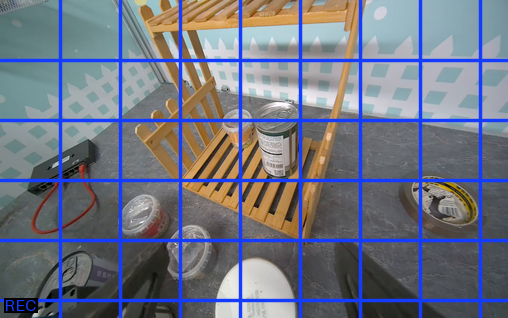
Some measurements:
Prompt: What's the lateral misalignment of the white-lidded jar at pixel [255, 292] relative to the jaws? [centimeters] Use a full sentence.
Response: Taken left-right from the claw, the white-lidded jar at pixel [255, 292] is located 0.4 cm right.

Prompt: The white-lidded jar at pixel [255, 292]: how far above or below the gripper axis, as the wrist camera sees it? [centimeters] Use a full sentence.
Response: In the gripper frame, the vertical correction needed to align with the white-lidded jar at pixel [255, 292] is 12.2 cm down.

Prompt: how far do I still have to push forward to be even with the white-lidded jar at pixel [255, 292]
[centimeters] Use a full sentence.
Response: To be level with the white-lidded jar at pixel [255, 292], the gripper must still advance 4.7 cm.

